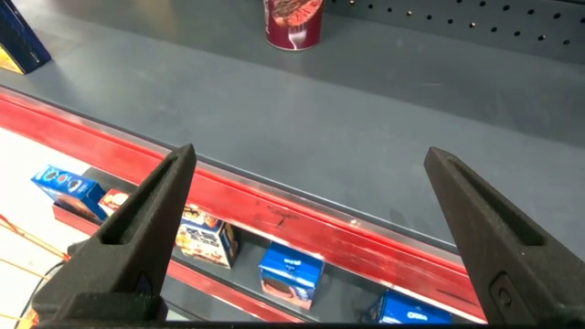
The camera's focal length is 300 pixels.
Out of the surface at (353,123) and the surface at (310,291), which one is the farther away?
(a) the surface at (353,123)
(b) the surface at (310,291)
(b) the surface at (310,291)
How far is the surface at (527,238) from where the picture was taken?
(a) 14 cm
(b) 8 cm
(c) 3 cm
(d) 5 cm
(b) 8 cm
what depth is the surface at (300,312) at
(a) 58 cm
(b) 127 cm
(a) 58 cm
Figure out the depth difference between the surface at (38,30) and the closer surface at (401,266)
(a) 7 cm
(b) 4 cm
(c) 13 cm
(c) 13 cm
